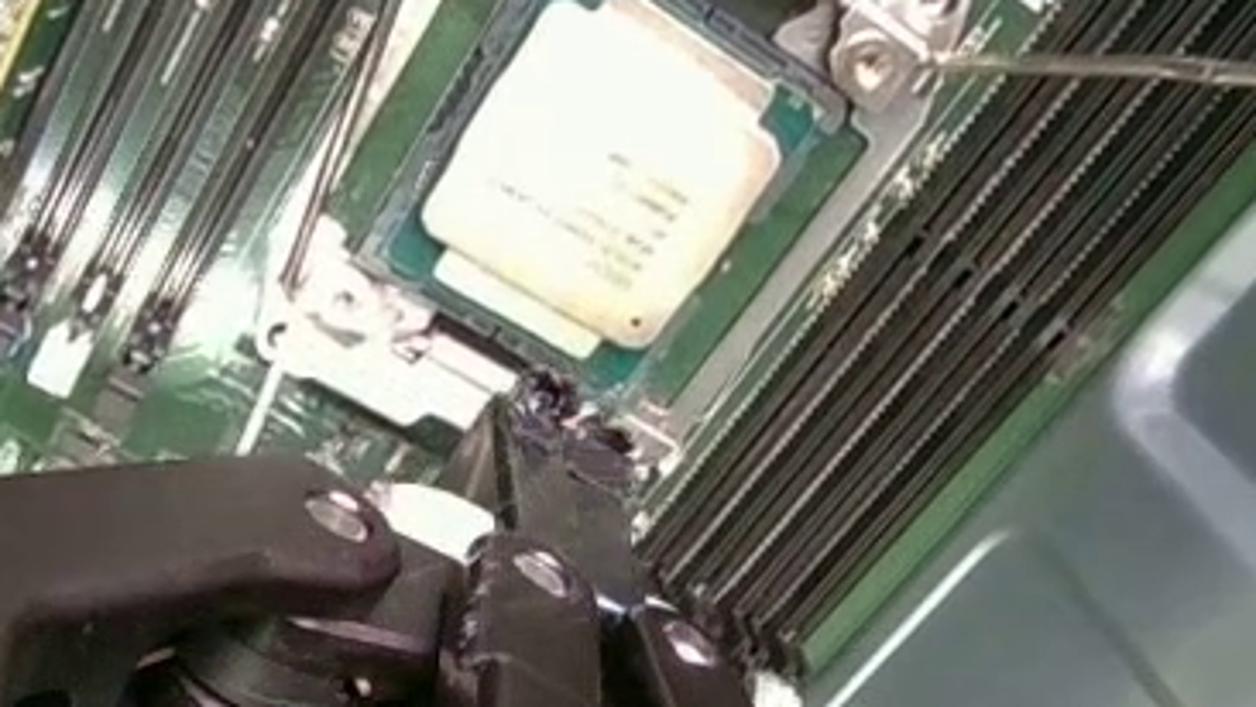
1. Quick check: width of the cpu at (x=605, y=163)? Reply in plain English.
Around 4.3 cm, I'd say.
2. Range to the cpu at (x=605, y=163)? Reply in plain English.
Roughly 19.8 cm from the viewpoint.
